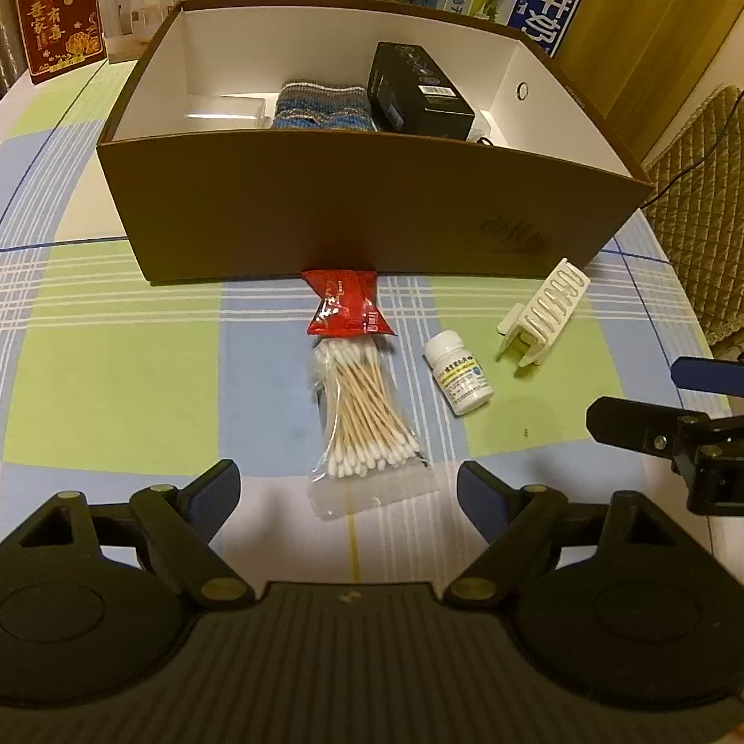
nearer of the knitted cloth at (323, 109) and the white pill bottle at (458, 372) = white pill bottle
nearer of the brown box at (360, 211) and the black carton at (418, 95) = brown box
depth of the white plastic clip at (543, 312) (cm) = 25.0
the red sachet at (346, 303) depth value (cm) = 24.8
